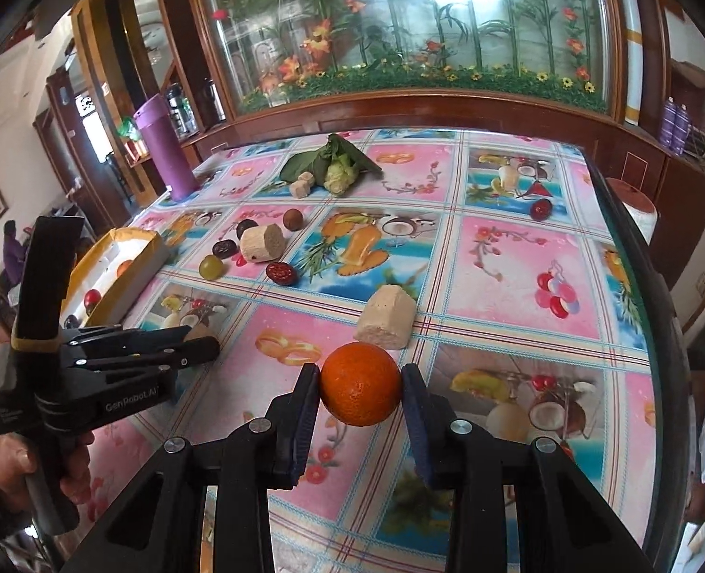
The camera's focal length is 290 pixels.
Input: Depth-wise, the orange located at [360, 385] or the spot at pixel [428, 351]: which comes first?
Output: orange located at [360, 385]
Input: Determine the distance from the spot at pixel [462, 278] to the spot at pixel [428, 351]. Give it in cm. Leave out the unit.
Output: 7.0
Input: What distance separates the spot at pixel [254, 87] from the camera in cm? Leave out the unit.
Output: 114.6
Input: Which is further into the scene, the spot at pixel [424, 84] or the spot at pixel [462, 278]?
Output: spot at pixel [424, 84]
Input: Estimate how far from the lens the spot at pixel [192, 123] is. Give it in cm. Leave out the unit.
Output: 134.1
Input: What's the depth of the spot at pixel [302, 343] in this frame in cm? Leave out the unit.
Output: 19.8
